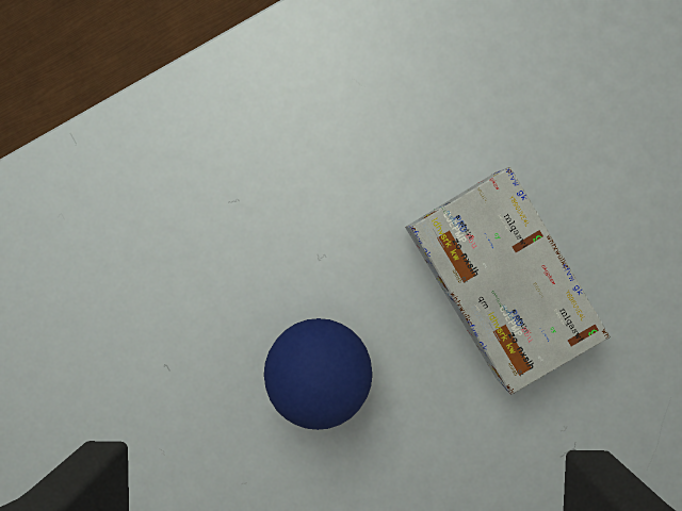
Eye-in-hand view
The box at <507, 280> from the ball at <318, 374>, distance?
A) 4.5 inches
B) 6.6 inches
A
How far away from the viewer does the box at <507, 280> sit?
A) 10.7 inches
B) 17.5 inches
A
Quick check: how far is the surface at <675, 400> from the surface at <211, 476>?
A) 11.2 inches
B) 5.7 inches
A
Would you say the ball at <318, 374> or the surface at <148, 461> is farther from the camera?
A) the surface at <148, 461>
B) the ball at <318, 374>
A
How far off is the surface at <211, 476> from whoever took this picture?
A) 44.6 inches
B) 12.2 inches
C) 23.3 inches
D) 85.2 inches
B
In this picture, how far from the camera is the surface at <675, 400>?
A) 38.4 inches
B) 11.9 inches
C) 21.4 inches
B
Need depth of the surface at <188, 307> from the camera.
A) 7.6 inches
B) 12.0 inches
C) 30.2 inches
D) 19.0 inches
B
